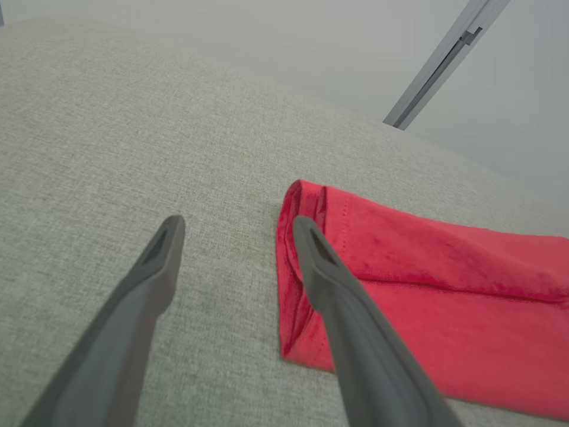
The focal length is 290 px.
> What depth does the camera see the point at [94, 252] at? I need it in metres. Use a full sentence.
The z-distance from the camera to the point at [94, 252] is 0.129 m.
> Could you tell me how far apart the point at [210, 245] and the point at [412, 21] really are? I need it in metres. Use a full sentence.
From the point at [210, 245] to the point at [412, 21] it is 0.646 m.
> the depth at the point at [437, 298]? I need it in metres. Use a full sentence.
In camera coordinates, the point at [437, 298] has a depth of 0.190 m.
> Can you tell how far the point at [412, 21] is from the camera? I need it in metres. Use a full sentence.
From the lens, the point at [412, 21] is about 0.581 m away.
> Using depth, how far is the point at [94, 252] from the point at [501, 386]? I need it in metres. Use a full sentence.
The segment joining the point at [94, 252] and the point at [501, 386] has a length of 0.218 m.
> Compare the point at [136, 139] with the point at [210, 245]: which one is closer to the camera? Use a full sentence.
Between the point at [136, 139] and the point at [210, 245], the one closer to the camera is the point at [210, 245].
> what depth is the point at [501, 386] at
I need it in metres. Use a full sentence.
In camera coordinates, the point at [501, 386] has a depth of 0.165 m.
